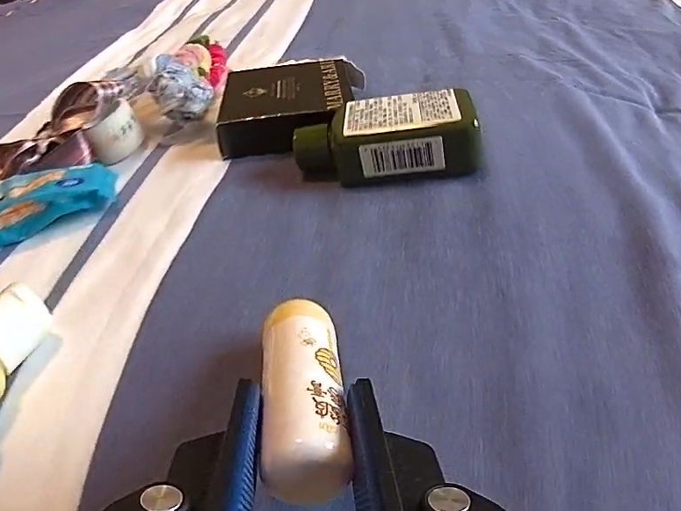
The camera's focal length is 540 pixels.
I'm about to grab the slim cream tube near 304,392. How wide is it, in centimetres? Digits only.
1.8

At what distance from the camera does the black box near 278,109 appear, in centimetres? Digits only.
26.6

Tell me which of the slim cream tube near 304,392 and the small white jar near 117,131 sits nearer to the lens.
slim cream tube

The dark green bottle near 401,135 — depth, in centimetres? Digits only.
21.7

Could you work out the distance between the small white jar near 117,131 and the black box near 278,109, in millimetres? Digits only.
91

